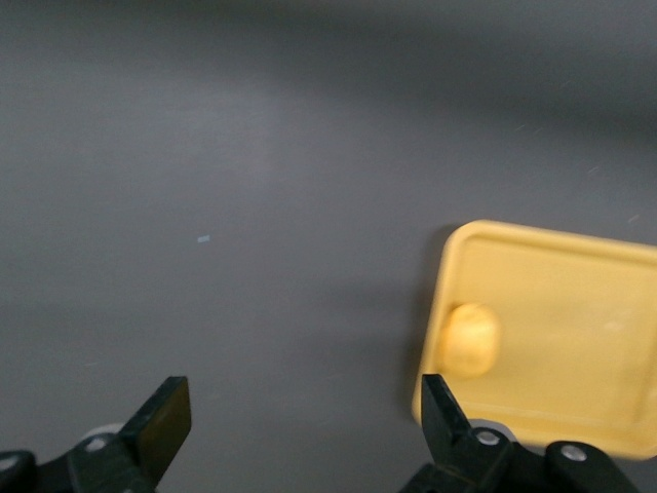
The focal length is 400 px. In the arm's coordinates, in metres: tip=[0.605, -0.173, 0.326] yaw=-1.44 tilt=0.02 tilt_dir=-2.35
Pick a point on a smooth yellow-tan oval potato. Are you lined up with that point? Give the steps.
Smooth yellow-tan oval potato: at (468, 346)
Where the gripper would land: (320, 274)
Error right in the image ≈ 0.168 m
Error up in the image ≈ -0.080 m
Image right, in the arm's axes = (cos(yaw), sin(yaw)) = (cos(-1.44), sin(-1.44)) = (0.130, -0.991)
Image up, in the arm's axes = (-sin(yaw), cos(yaw)) = (0.991, 0.130)
Move = error right · image right + error up · image up = 0.168 · (0.130, -0.991) + (-0.080) · (0.991, 0.130) = (-0.057, -0.177) m
Goal = tip + move = (0.605, -0.173) + (-0.057, -0.177) = (0.548, -0.350) m
Length of the move = √((-0.057)² + (-0.177)²) = 0.186 m
Lined up (within 0.02 m)? 0.186 ≥ 0.02, so no
